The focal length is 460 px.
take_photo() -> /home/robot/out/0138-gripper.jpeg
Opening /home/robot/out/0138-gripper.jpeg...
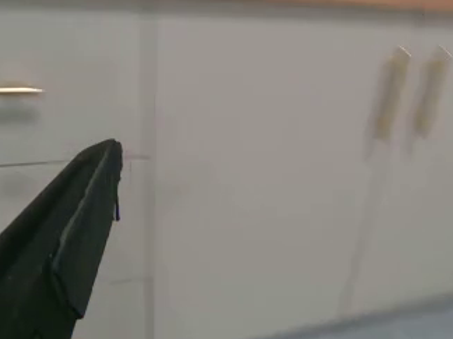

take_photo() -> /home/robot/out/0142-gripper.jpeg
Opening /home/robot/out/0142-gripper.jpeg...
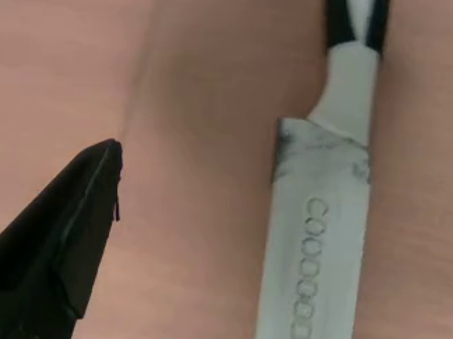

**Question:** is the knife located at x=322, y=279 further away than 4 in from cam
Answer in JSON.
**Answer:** {"result": true}

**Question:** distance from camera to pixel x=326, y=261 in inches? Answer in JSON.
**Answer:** {"result_in": 8.3}

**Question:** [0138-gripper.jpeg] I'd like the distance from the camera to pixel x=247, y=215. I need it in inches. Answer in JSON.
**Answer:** {"result_in": 33.2}

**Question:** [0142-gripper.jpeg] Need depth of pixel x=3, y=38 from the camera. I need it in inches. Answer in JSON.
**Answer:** {"result_in": 9.9}

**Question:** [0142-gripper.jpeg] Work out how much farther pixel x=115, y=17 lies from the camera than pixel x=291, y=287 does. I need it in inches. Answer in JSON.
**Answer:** {"result_in": 1.6}

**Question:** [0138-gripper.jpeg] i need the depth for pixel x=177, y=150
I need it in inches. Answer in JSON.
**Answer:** {"result_in": 28.6}

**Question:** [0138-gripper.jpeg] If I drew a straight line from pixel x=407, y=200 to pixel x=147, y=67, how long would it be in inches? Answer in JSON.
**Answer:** {"result_in": 24.3}

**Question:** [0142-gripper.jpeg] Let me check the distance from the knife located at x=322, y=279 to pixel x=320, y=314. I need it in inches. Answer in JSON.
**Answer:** {"result_in": 0.6}

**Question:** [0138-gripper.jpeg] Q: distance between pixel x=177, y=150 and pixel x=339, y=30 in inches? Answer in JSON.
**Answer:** {"result_in": 12.2}

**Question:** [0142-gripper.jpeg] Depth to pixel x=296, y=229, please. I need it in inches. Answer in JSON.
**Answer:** {"result_in": 8.4}

